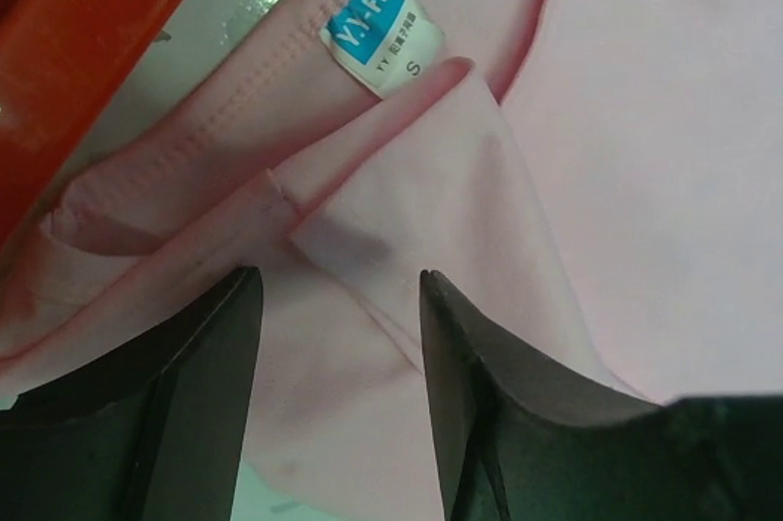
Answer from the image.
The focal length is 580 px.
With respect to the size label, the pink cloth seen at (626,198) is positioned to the right in the frame.
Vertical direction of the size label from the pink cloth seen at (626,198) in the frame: up
